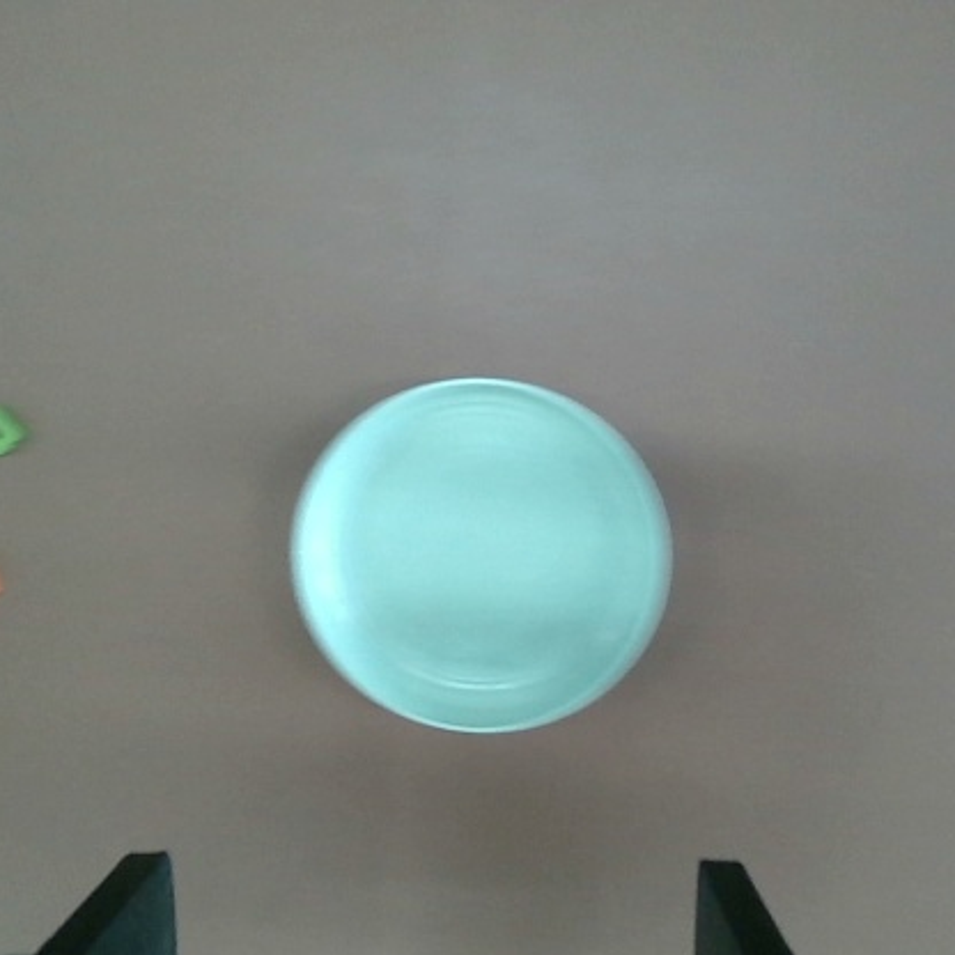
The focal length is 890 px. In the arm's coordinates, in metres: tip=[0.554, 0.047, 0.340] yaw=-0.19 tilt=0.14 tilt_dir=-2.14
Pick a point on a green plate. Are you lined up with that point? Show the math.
Green plate: at (480, 552)
Going straight down, the gripper lands at: (506, 515)
Error right in the picture ~ -0.014 m
Error up in the picture ~ -0.022 m
Picture right, in the arm's axes = (cos(yaw), sin(yaw)) = (cos(-0.19), sin(-0.19)) = (0.982, -0.189)
Picture up, in the arm's axes = (-sin(yaw), cos(yaw)) = (0.189, 0.982)
Move = error right * picture right + error up * picture up = -0.014 * (0.982, -0.189) + (-0.022) * (0.189, 0.982) = (-0.018, -0.019) m
Goal = tip + move = (0.554, 0.047) + (-0.018, -0.019) = (0.536, 0.028) m
Length of the move = sqrt((-0.018)**2 + (-0.019)**2) = 0.026 m
Lined up (within 0.02 m)? 0.026 >= 0.02, so no
